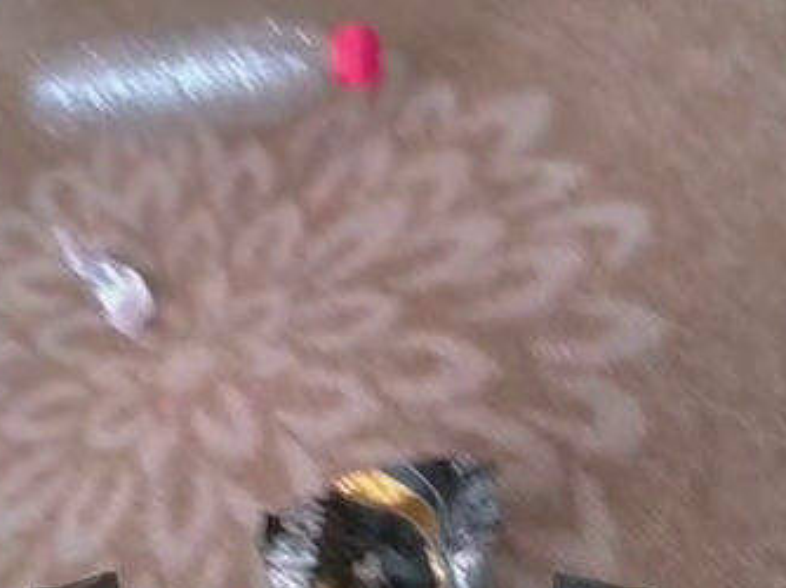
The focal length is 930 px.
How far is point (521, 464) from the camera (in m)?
0.376
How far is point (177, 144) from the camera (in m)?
0.573
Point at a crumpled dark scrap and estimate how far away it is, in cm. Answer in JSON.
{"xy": [387, 546], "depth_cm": 33.3}
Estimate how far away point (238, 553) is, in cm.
40.3
